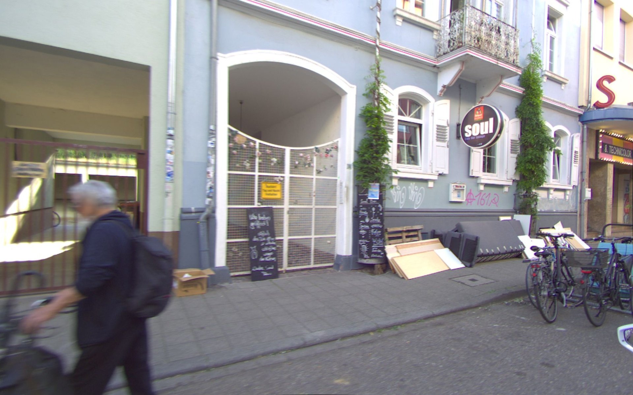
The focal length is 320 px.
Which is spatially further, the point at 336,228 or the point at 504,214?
the point at 504,214

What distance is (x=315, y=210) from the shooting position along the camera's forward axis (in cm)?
783

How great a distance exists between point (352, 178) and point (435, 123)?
2743 mm

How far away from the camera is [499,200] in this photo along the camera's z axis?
364 inches

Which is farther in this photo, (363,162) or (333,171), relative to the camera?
(333,171)

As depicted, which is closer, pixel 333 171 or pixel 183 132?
pixel 183 132

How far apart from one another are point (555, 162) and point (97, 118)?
14367mm

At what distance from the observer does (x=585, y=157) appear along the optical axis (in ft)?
38.4

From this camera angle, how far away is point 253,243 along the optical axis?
18.7 ft

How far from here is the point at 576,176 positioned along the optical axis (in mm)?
11432

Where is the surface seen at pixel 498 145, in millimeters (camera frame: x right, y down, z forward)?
(5182, -1505, 9371)

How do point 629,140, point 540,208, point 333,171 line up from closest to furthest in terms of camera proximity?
point 333,171
point 540,208
point 629,140

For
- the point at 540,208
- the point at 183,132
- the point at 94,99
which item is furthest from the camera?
the point at 540,208

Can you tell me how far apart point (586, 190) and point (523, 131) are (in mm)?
4425

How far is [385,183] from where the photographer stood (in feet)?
22.4

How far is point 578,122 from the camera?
11.4 m

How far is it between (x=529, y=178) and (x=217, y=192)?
28.4ft

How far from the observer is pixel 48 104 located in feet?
26.7

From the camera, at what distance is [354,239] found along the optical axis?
21.7 feet

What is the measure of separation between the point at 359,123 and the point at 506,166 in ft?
17.1

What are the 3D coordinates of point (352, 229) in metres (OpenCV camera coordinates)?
(0.68, 0.59, 6.58)

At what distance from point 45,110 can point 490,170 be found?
1197cm

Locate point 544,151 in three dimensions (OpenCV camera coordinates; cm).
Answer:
(733, -152, 1056)
